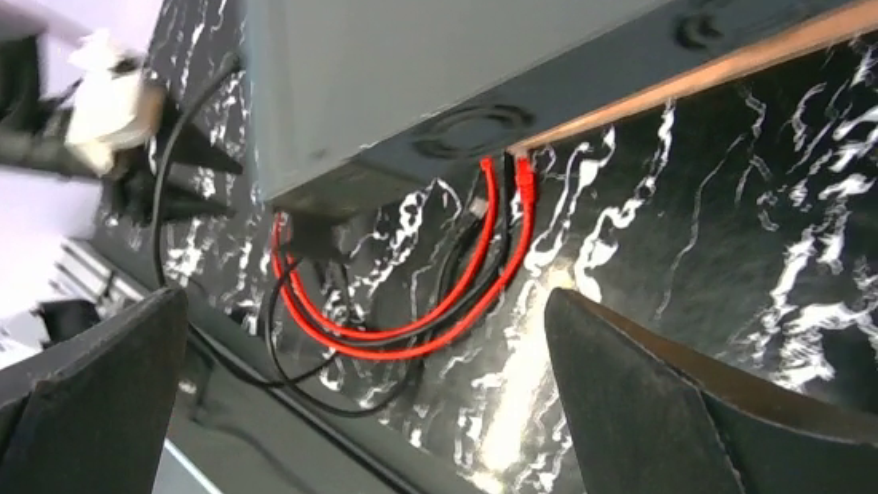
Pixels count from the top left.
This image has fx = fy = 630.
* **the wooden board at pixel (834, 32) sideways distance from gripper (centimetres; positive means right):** +28.3
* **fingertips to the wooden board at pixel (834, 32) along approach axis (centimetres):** 24.7
